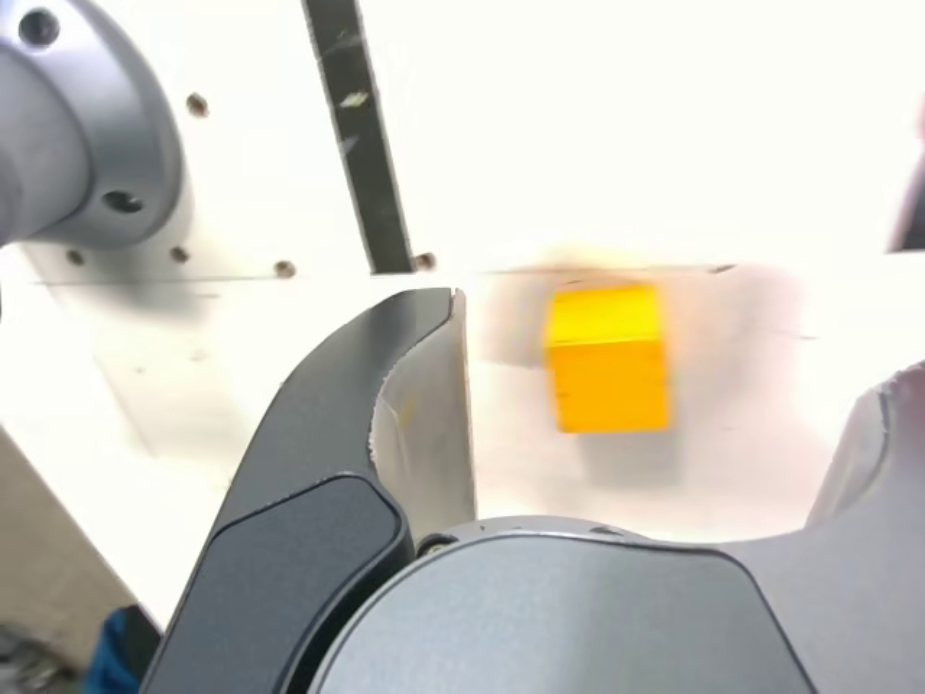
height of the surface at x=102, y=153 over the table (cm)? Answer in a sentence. Relative to the table, the height of the surface at x=102, y=153 is 2 centimeters.
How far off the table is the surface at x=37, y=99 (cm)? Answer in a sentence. The surface at x=37, y=99 is 3 centimeters above the table.
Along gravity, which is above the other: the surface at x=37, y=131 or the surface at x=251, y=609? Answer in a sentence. Of the surface at x=37, y=131 and the surface at x=251, y=609, the surface at x=251, y=609 is higher.
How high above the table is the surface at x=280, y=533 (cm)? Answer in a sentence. The surface at x=280, y=533 is 16 centimeters above the table.
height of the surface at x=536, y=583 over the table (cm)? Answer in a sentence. Relative to the table, the height of the surface at x=536, y=583 is 17 centimeters.
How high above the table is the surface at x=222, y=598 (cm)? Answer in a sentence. Measured up from the table, the surface at x=222, y=598 is at 17 centimeters.
